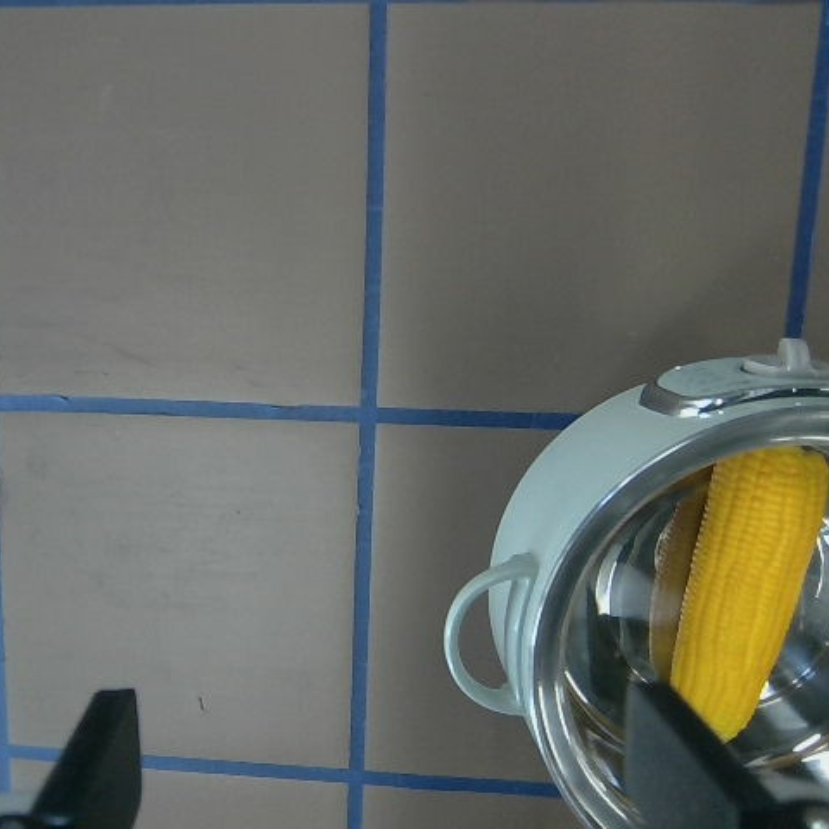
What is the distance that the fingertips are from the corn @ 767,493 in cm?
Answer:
29.7 centimetres
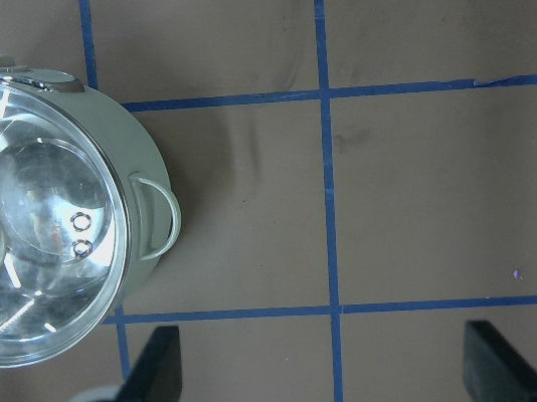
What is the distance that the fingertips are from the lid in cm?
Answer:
36.7 centimetres
